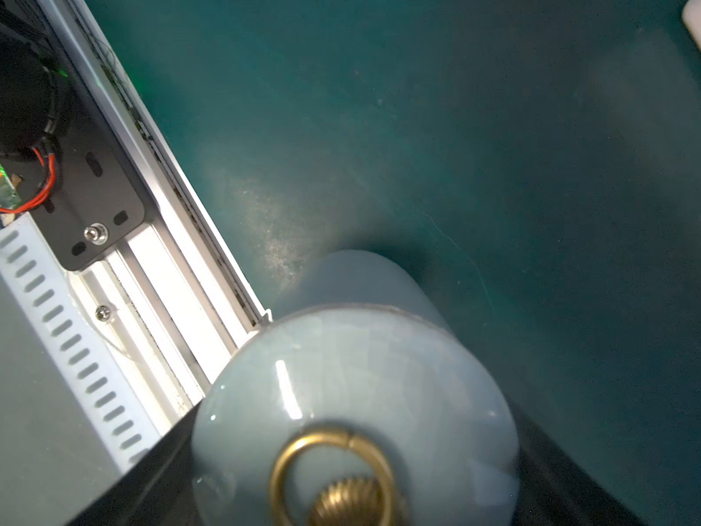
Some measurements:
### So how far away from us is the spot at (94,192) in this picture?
Around 17.8 centimeters.

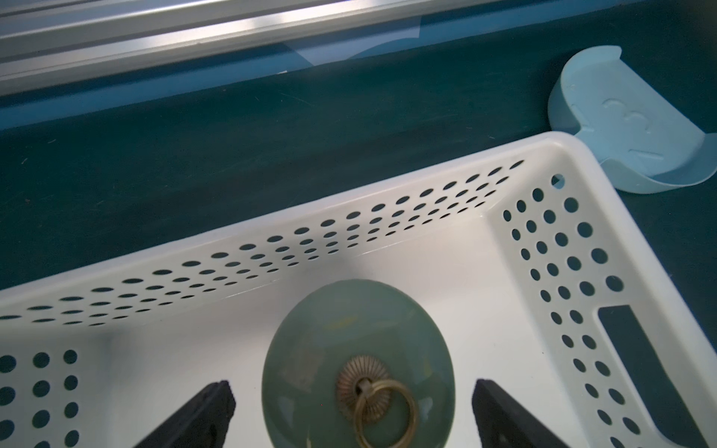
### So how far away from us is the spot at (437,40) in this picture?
Around 25.8 centimeters.

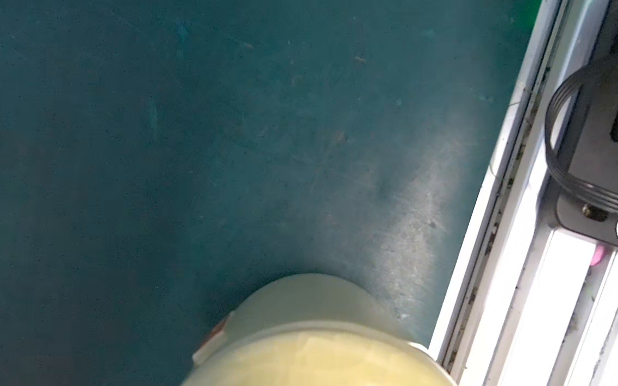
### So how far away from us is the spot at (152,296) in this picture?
Around 16.0 centimeters.

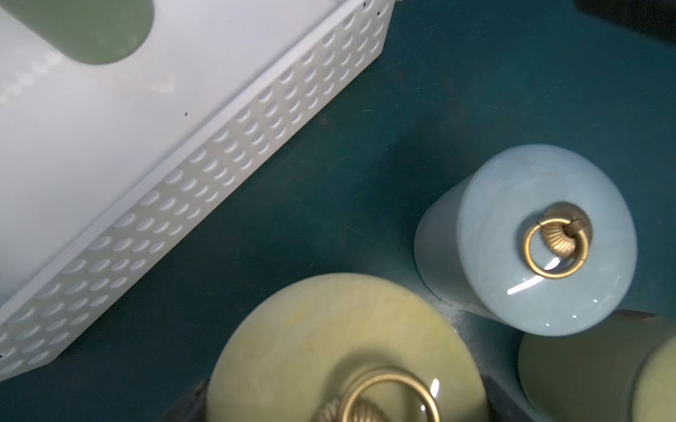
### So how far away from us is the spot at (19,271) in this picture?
Around 20.1 centimeters.

